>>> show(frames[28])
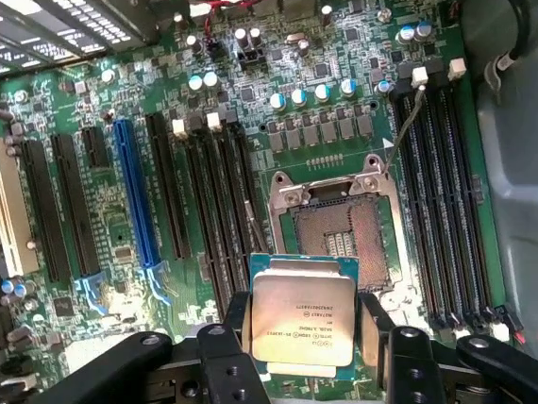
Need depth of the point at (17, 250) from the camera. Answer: 23 cm
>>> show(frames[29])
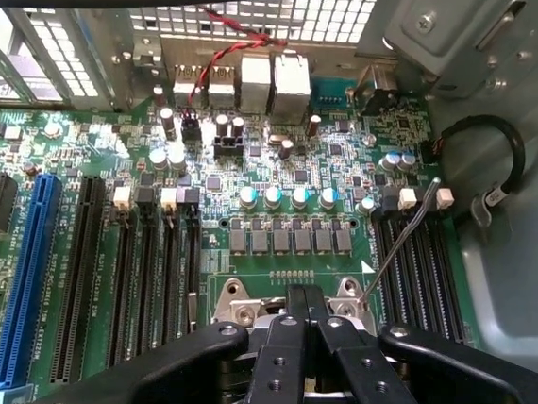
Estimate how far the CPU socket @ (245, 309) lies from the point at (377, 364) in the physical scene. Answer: 9 cm
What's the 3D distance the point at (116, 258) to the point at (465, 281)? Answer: 17 cm
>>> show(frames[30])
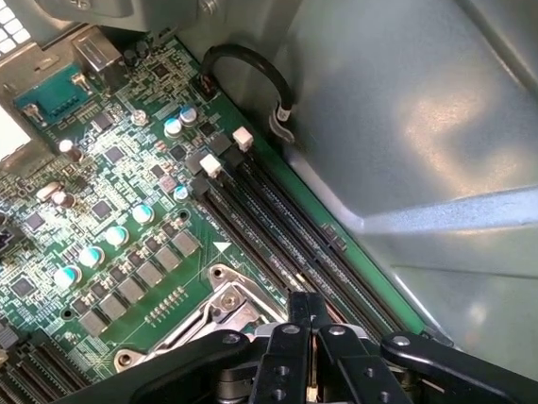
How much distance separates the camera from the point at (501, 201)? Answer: 10 cm
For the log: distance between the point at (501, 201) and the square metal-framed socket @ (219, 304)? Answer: 12 cm
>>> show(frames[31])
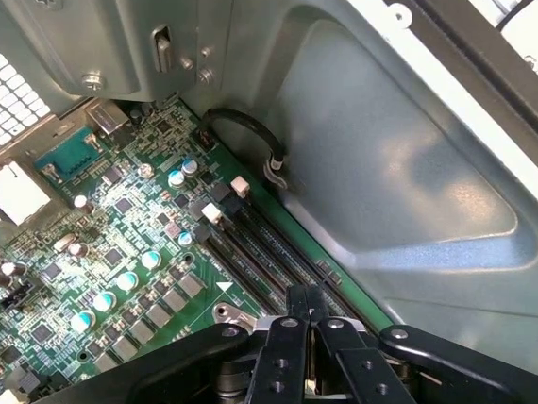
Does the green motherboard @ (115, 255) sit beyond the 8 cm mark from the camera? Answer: Yes
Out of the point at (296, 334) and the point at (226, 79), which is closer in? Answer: The point at (296, 334)
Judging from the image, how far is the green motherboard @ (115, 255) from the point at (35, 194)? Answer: 5 cm
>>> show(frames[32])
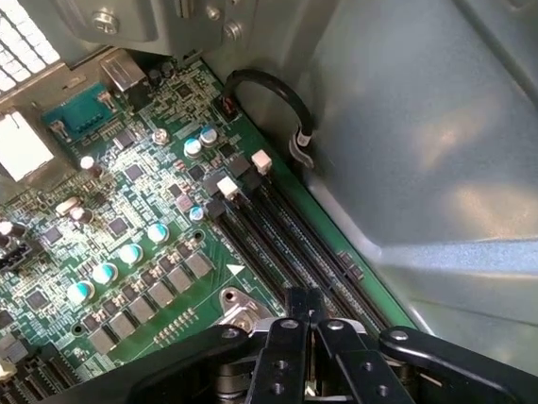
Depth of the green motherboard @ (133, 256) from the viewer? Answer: 16 cm
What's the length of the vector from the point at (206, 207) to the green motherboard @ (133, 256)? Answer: 4 cm
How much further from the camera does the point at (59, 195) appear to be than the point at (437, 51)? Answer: 9 cm
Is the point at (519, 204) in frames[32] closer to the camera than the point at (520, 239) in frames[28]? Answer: Yes
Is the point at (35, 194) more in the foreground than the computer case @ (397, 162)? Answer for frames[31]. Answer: No
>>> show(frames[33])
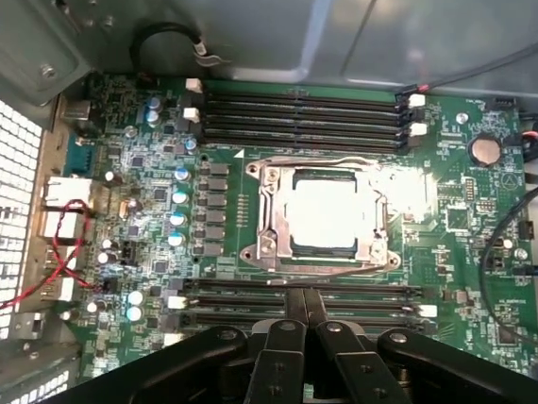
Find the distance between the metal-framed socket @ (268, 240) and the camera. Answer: 23 cm
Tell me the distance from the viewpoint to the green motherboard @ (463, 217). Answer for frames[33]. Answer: 25 cm
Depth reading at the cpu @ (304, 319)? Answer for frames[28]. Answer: 14 cm
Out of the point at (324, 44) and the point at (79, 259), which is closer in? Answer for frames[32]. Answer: The point at (324, 44)
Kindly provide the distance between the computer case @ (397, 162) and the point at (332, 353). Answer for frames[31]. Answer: 6 cm
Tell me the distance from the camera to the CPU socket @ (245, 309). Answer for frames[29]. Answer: 16 cm
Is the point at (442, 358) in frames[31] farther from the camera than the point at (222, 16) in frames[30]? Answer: No
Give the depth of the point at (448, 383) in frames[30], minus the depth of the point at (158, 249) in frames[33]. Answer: -15 cm
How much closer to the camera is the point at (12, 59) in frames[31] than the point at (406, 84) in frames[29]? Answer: 9 cm
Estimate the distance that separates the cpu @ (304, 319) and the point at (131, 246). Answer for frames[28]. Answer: 14 cm
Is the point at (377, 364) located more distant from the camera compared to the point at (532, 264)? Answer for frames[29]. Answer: No
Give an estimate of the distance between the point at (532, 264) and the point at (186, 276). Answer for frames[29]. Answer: 15 cm
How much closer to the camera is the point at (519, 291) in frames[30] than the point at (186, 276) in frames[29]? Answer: 5 cm
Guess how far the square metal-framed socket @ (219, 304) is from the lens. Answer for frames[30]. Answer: 17 cm
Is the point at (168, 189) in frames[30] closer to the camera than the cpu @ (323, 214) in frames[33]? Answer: Yes
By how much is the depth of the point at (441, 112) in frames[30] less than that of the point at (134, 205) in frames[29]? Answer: 8 cm
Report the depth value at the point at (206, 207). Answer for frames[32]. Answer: 16 cm
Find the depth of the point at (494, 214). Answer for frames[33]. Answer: 25 cm
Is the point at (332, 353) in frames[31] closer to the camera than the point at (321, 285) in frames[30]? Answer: Yes
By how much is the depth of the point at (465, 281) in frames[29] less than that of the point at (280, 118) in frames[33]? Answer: 6 cm
